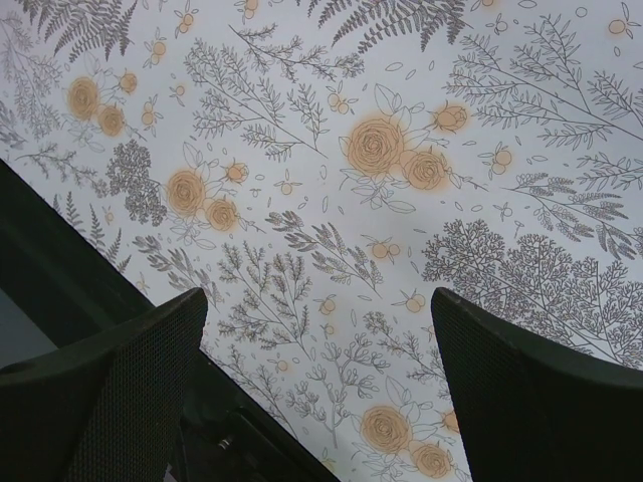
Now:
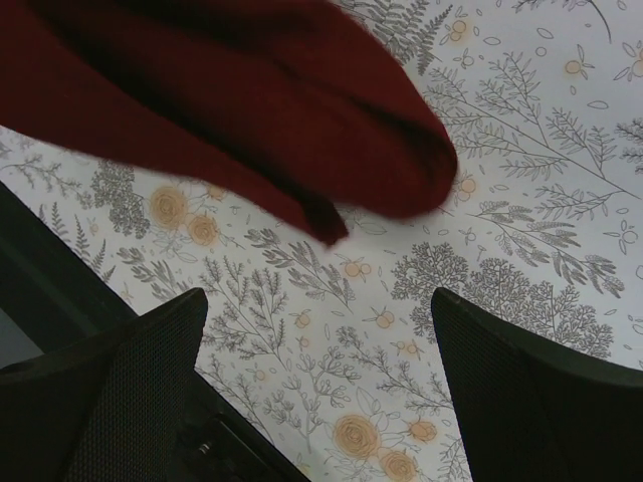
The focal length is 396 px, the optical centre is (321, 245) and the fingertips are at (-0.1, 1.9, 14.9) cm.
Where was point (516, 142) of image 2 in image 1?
[555, 109]
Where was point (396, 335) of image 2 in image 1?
[427, 320]
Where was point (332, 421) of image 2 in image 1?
[359, 413]
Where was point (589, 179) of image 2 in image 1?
[636, 145]
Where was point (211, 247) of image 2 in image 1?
[230, 232]
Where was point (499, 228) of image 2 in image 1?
[537, 202]
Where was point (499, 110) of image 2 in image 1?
[536, 77]
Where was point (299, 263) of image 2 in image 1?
[324, 246]
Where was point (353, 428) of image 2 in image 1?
[382, 420]
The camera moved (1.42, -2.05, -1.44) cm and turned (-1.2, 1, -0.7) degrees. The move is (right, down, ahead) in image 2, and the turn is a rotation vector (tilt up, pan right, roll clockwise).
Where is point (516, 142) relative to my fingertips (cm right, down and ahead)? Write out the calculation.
Same point in image 1: (555, 109)
Lens distortion: small
With the camera's turn undone = (555, 109) rotated by (1.2, -1, 0.7) degrees = (549, 104)
Shift in y = 104 − 142 = -38 px
Pixels from centre = 104 − 245 = -141 px
Depth = (focal length × move down − pixels from centre × move ahead) ÷ shift = (396 × (-2.05) − (-141) × (-1.44)) ÷ (-38) = (-811.8 − 203.04) ÷ (-38) = -1014.84 ÷ (-38) = 26.7 cm
Right of the camera ≈ 13.3 cm
Down from the camera ≈ -7.1 cm
From the fingertips = (right, down, depth) − fingertips = (13.3, -7.1, 26.7) − (-0.1, 1.9, 14.9) = (13.4, -9.0, 11.8) cm
Between the fingers? no
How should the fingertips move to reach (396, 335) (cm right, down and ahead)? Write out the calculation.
Same point in image 1: (427, 320)
Lens distortion: small
With the camera's turn undone = (427, 320) rotated by (1.2, -1, 0.7) degrees = (418, 312)
Shift in y = 312 − 335 = -23 px
Pixels from centre = 312 − 245 = 67 px
Depth = (focal length × move down − pixels from centre × move ahead) ÷ shift = (396 × (-2.05) − 67 × (-1.44)) ÷ (-23) = (-811.8 − (-96.48)) ÷ (-23) = -715.32 ÷ (-23) = 31.1 cm
Right of the camera = (x − centre x) × depth ÷ focal length = (396 − 321) × 31.1 ÷ 396 = 5.9 cm
Down from the camera = (y − centre y) × depth ÷ focal length = (335 − 245) × 31.1 ÷ 396 = 7.1 cm
From the fingertips = (right, down, depth) − fingertips = (5.9, 7.1, 31.1) − (-0.1, 1.9, 14.9) = (6.0, 5.2, 16.2) cm
Between the fingers? no
